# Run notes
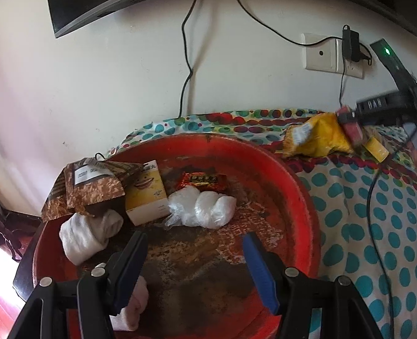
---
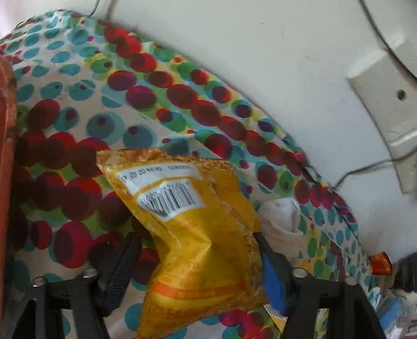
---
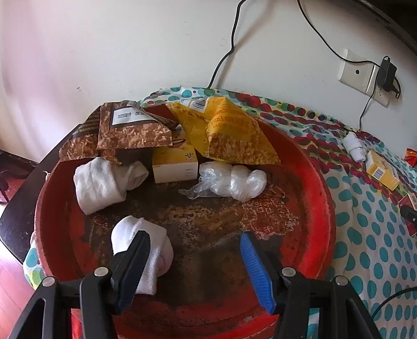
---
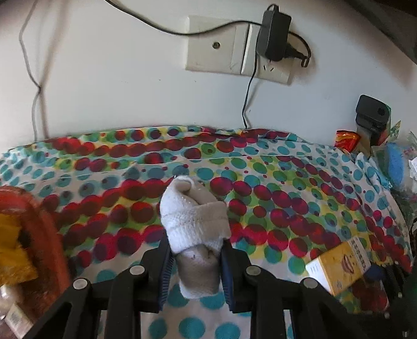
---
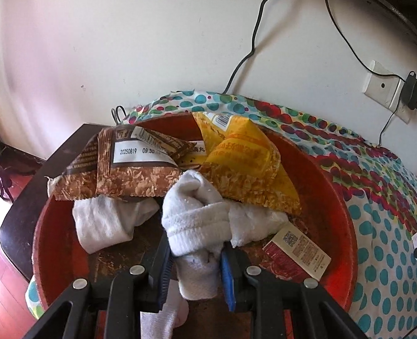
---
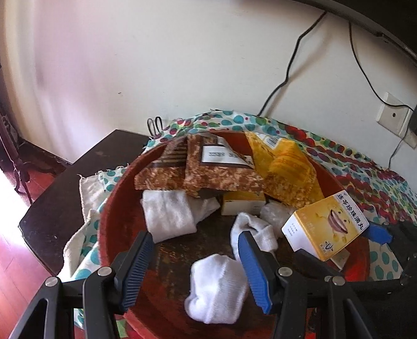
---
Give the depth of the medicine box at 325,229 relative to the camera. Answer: 13.4 centimetres
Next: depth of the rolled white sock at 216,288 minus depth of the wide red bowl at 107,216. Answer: -4.1 centimetres
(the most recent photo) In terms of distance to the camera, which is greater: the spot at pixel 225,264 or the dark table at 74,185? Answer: the dark table at 74,185
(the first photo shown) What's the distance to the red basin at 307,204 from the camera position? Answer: 16.4 centimetres
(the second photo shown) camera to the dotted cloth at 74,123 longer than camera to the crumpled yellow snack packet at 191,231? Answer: yep
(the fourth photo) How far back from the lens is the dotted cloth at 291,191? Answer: 26.8 centimetres
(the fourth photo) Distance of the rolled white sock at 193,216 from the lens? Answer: 9.9 centimetres
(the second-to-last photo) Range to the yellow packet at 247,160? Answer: 15.1 centimetres
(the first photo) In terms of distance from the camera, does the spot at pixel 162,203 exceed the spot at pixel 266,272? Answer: yep
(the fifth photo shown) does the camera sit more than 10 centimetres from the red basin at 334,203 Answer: yep
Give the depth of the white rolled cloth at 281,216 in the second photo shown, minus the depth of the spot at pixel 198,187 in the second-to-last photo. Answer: 3.3 centimetres
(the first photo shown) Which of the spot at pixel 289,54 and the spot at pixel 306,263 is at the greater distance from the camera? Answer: the spot at pixel 289,54
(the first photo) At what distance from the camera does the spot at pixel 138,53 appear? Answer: 35.8 centimetres
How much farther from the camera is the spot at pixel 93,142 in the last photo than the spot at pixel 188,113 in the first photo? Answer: 31.7 centimetres
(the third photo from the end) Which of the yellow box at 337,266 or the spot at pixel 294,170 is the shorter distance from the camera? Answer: the yellow box at 337,266
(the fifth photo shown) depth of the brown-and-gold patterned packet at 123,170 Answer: 12.0 centimetres
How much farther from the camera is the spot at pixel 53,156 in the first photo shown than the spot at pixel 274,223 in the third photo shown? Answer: 37.5 centimetres
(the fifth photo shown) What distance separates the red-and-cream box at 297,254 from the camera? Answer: 14.3 centimetres
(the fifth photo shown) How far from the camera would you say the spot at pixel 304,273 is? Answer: 13.4 centimetres
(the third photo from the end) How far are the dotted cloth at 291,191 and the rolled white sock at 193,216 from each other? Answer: 21.6 centimetres
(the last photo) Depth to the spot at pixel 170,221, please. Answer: 18.1 centimetres
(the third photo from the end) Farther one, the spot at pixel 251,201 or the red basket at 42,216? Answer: the spot at pixel 251,201
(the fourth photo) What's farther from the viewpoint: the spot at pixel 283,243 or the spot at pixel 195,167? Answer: the spot at pixel 195,167
